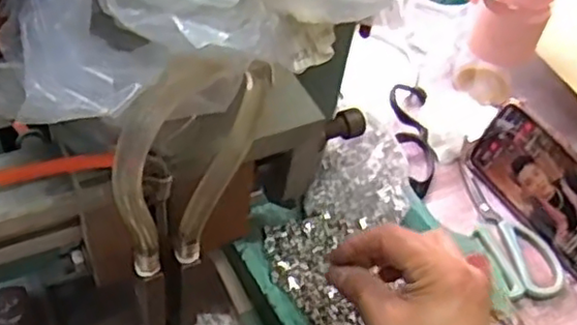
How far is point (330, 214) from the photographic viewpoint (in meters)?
0.493

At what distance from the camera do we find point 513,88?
0.719m

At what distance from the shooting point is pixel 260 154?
0.803 ft

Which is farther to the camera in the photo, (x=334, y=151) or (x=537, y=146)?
(x=537, y=146)

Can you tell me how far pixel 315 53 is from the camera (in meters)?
0.169

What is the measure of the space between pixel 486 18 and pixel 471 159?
0.138m

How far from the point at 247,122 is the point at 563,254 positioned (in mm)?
461

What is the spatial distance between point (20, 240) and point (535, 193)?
1.578 ft

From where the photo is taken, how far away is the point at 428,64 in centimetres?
75.8

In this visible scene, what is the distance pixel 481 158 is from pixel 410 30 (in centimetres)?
20.3

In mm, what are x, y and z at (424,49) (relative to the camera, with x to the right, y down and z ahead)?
(152, -127, 762)

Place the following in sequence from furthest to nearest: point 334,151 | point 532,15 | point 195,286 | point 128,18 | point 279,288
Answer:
point 532,15 → point 334,151 → point 279,288 → point 195,286 → point 128,18

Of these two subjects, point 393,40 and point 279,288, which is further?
point 393,40

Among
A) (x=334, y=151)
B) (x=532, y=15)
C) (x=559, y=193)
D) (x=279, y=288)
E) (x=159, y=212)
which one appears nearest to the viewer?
(x=159, y=212)

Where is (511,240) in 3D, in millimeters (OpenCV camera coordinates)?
(193, 68, 597)

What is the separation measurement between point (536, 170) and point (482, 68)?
148 mm

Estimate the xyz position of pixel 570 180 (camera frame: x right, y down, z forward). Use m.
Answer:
(0.233, 0.015, 0.573)

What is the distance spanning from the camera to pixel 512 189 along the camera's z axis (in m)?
0.621

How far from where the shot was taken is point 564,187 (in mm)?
578

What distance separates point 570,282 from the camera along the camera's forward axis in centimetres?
58.0

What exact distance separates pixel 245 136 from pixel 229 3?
7.8 cm

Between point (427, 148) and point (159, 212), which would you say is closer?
point (159, 212)

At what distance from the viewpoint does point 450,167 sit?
64.8 centimetres
